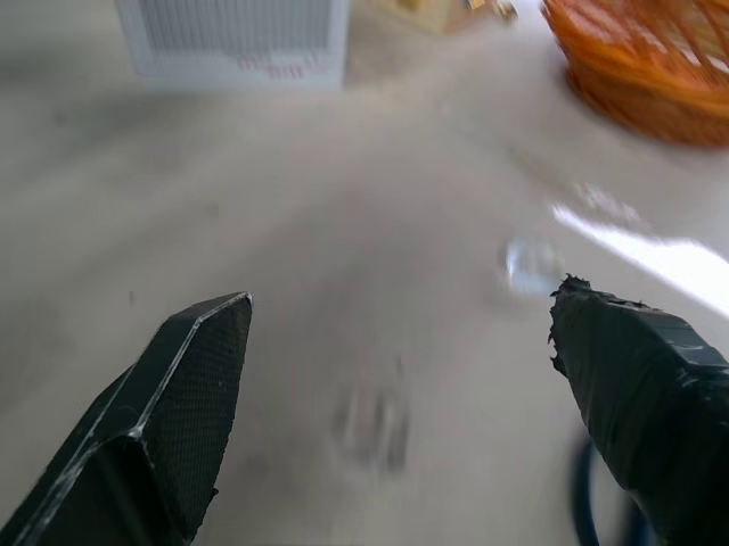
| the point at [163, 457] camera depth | 6.2cm |
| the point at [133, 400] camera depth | 6.2cm |
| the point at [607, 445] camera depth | 7.9cm |
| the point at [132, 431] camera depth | 5.8cm |
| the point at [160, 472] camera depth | 6.1cm |
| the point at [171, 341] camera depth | 7.1cm |
